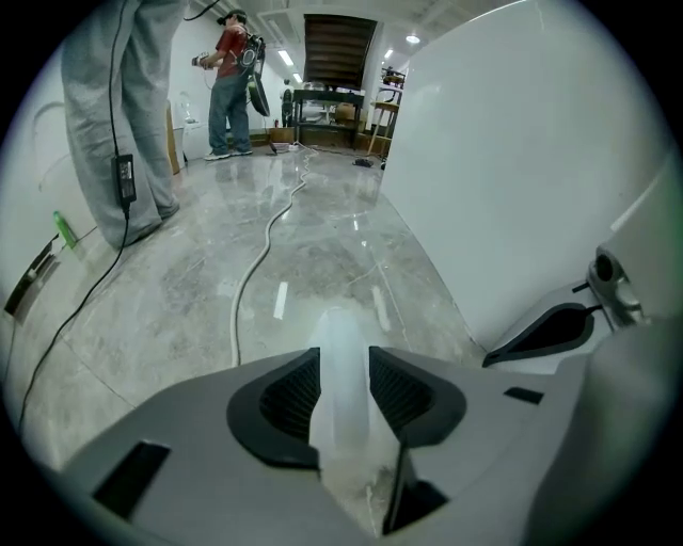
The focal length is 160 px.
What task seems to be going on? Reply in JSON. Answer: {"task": "holding or moving a pale translucent object with the gripper"}
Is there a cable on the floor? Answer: Yes, there is a cable lying on the floor.
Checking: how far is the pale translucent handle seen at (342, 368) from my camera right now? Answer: The pale translucent handle seen at (342, 368) has a depth from the camera of 16.6 cm.
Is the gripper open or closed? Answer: Partly open, around an object
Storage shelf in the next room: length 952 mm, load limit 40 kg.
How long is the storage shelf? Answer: 952 mm
